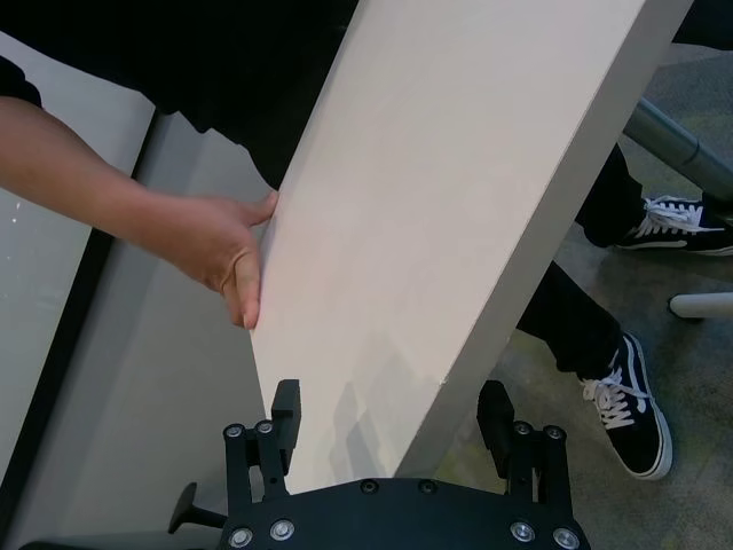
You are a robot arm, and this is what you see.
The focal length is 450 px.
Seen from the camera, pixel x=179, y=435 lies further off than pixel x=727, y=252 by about 24.0 in.
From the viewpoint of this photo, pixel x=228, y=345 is 54.0 in away.
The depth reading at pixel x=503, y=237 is 5.3 in.
